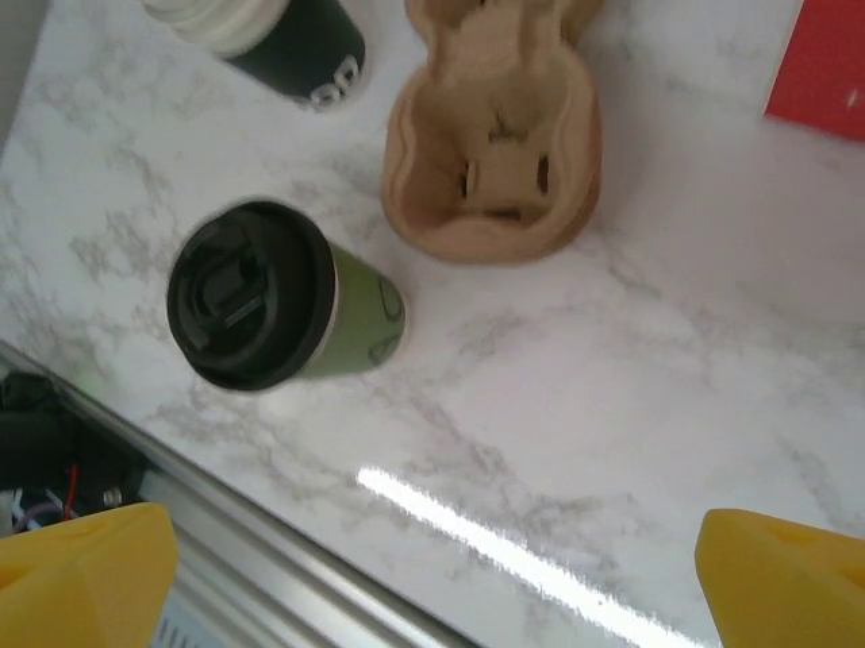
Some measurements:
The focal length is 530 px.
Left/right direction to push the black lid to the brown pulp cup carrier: right.
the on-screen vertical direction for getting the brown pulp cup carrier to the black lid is down
